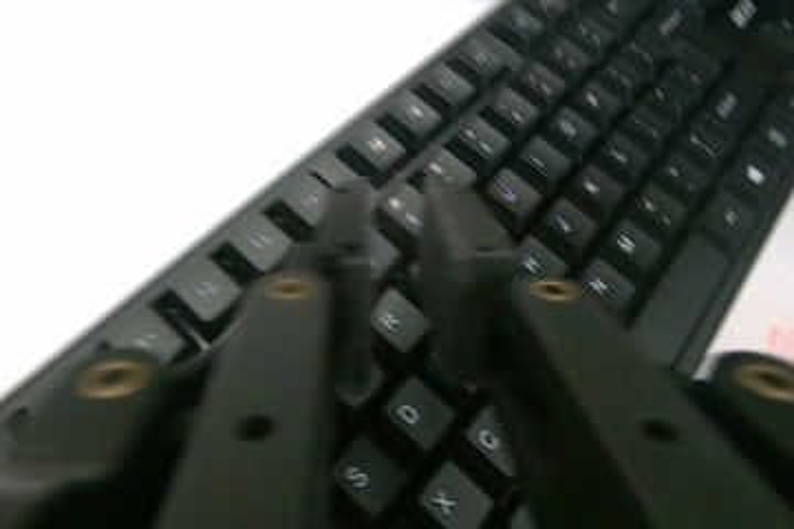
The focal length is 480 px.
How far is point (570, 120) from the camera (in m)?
0.162
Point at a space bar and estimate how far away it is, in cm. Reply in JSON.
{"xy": [671, 314], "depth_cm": 13.9}
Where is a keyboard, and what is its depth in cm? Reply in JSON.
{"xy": [620, 115], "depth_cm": 17.2}
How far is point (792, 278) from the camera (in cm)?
17.2
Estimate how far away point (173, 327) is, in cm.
11.8
